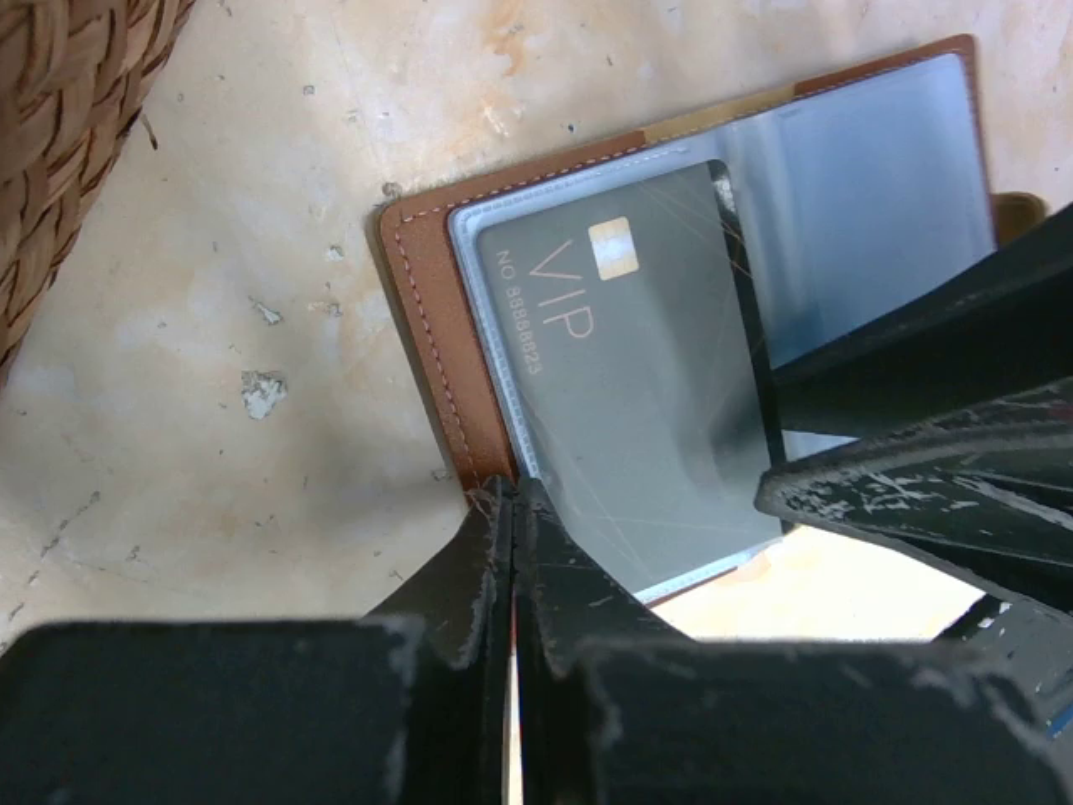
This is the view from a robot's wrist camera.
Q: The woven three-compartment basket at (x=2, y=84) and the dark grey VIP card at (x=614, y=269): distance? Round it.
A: That's roughly 11cm.
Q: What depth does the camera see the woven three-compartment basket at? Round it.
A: 6cm from the camera.
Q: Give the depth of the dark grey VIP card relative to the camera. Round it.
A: It's about 15cm away.
